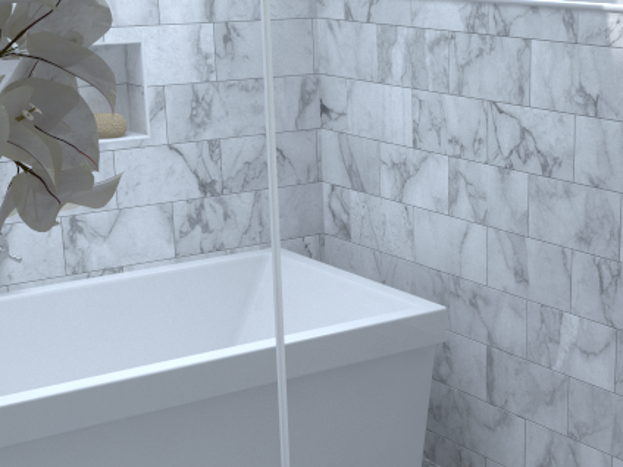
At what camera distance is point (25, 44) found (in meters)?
0.52

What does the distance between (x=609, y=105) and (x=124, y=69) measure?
1947 millimetres

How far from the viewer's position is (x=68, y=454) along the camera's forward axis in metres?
4.03

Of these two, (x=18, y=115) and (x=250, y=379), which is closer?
(x=18, y=115)

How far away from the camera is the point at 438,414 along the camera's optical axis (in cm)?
450

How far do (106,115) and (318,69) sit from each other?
2.81 ft

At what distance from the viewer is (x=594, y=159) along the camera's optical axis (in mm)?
4401

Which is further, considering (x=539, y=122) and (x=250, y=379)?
(x=539, y=122)

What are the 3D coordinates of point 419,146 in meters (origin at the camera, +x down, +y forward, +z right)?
(-0.33, 4.89, 0.40)

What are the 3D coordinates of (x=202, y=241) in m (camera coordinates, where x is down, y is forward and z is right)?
(0.03, 5.04, -0.41)

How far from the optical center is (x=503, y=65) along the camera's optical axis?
4750mm

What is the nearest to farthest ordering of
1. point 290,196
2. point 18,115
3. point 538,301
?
1. point 18,115
2. point 538,301
3. point 290,196

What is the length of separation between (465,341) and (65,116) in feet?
13.2

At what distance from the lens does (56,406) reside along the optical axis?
160 inches

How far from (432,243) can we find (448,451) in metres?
0.77

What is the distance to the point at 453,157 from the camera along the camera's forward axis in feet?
15.7

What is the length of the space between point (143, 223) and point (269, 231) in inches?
18.7

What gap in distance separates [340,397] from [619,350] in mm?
911

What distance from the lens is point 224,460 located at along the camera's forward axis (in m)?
4.06

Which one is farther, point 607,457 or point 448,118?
point 448,118

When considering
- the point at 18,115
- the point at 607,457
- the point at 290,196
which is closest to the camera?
the point at 18,115

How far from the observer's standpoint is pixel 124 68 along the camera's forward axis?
17.4 feet

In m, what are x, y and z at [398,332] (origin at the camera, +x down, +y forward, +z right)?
(0.33, 4.29, 0.29)
